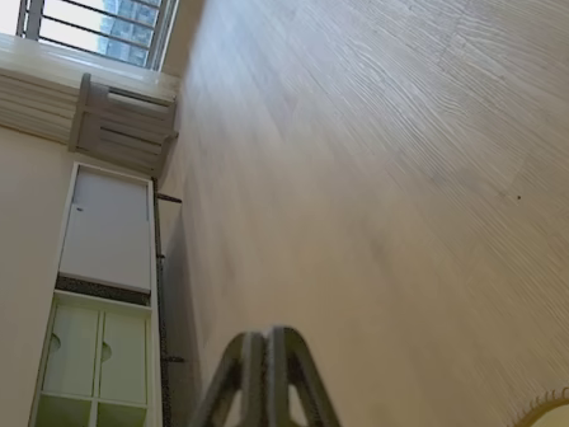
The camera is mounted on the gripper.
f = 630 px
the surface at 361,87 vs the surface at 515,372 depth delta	0.58 meters
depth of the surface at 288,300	1.40 meters
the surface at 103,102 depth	3.64 meters
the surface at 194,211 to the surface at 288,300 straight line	1.26 meters
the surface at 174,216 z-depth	3.07 meters
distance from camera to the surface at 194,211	2.59 meters
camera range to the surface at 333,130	1.38 meters
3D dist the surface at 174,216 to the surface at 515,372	2.50 meters
